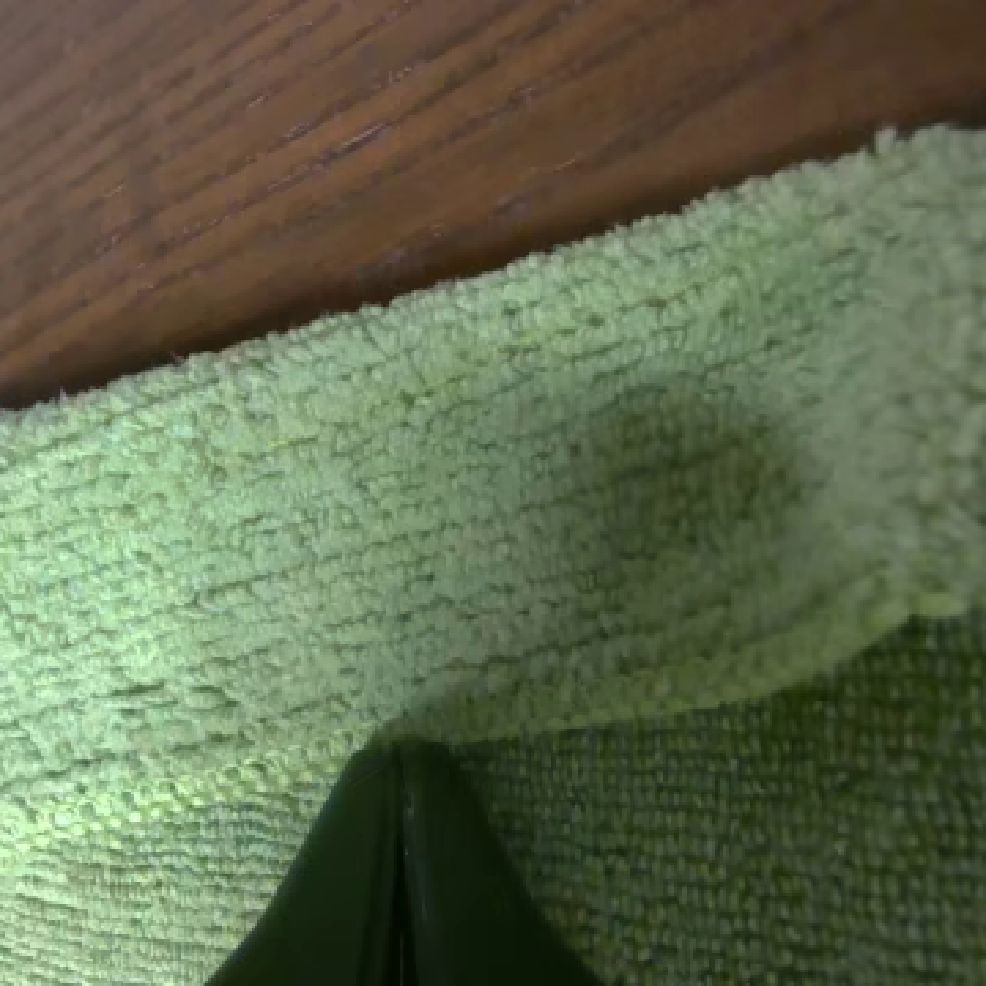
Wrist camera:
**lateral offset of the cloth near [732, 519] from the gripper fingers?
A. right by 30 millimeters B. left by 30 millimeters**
A

